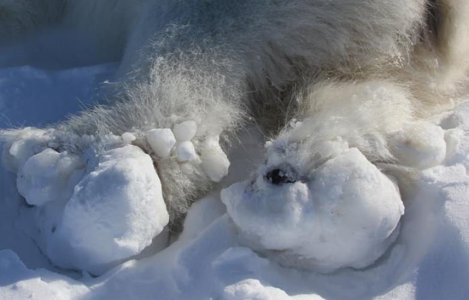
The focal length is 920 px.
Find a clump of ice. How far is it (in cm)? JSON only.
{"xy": [320, 215], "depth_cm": 59.0}
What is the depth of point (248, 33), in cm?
67.4
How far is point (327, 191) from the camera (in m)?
0.591
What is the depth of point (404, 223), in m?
0.615
